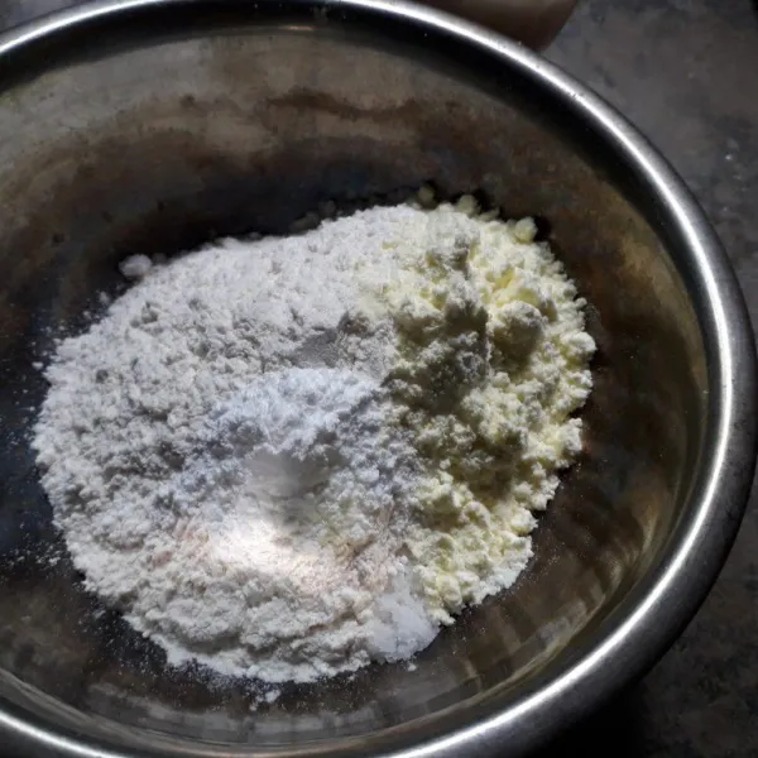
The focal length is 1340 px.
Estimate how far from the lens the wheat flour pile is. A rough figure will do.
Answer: 359 mm.
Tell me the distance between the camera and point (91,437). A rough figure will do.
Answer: Point (91,437) sits about 387 mm away.
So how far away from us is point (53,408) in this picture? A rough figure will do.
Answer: It's 402 mm away.
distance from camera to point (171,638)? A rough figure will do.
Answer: Estimated at 367 mm.
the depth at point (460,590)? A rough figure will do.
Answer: 367 mm.
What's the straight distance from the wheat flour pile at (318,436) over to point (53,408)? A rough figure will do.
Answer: Around 92 mm.
